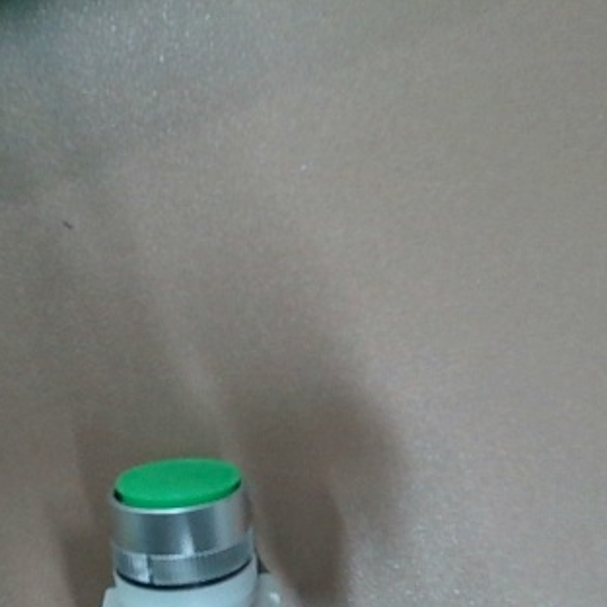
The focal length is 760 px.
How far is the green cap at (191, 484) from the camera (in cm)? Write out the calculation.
True size ~ 2.3 cm
Edges: (115, 484), (240, 484)
Size in the image = 240 - 115 = 125 px
Depth = focal length * true size / size in the image = 760 * 2.3 / 125 = 14.0 cm
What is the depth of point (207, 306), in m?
0.150
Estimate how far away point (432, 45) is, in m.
0.142
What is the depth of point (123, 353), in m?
0.151
